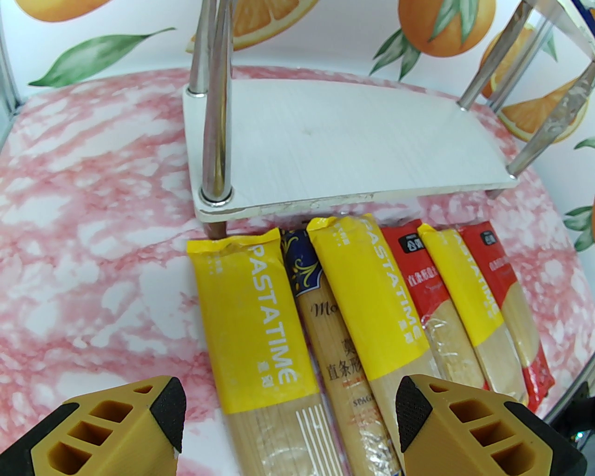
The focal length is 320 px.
Would you need to add to the red boxes at (416,278)'s x-coordinate to reach the centre's x?
Answer: no
Would you be wrong to say the red boxes at (416,278) is in neither the centre nor the left of the picture?
Answer: no
